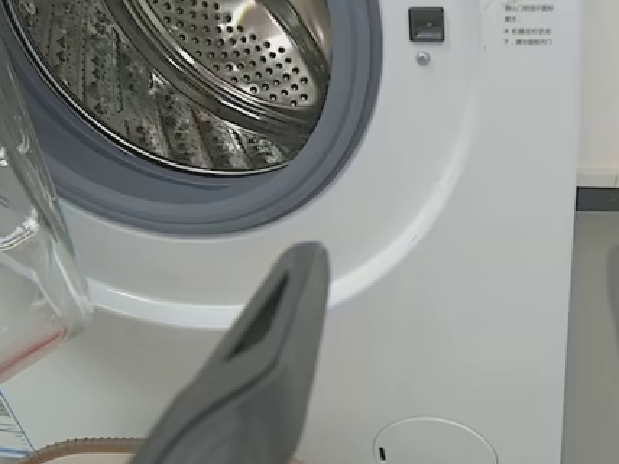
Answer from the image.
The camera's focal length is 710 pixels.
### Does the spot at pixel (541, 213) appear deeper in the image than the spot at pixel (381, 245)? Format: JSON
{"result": false}

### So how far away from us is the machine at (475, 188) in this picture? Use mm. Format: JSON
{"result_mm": 478}

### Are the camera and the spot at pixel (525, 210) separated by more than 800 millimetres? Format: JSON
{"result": false}

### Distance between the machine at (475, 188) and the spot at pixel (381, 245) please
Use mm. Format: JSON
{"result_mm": 98}

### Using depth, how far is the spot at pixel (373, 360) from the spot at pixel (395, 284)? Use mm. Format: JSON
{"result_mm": 85}

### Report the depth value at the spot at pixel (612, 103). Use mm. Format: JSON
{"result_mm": 1001}

